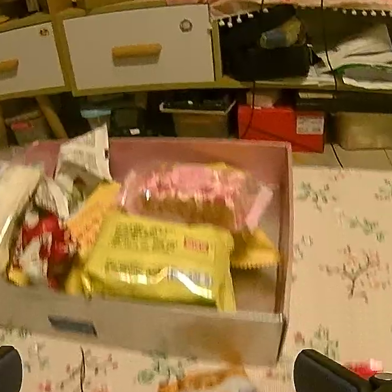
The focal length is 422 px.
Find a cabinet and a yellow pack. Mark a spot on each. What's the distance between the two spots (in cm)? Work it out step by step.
Cabinet: pixel (137, 46), depth ≈ 91.9 cm
Yellow pack: pixel (159, 259), depth ≈ 22.7 cm
Gap in the image plane ≈ 49.4 cm
Depth gap = 91.9 - 22.7 = 69.2 cm
Total distance = sqrt(gap in the image plane^2 + depth gap^2) = sqrt(49.4^2 + 69.2^2) = 85.0 cm
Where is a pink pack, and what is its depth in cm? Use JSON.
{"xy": [196, 191], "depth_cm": 25.9}
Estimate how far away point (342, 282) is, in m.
0.28
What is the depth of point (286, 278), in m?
0.22
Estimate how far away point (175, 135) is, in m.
1.11
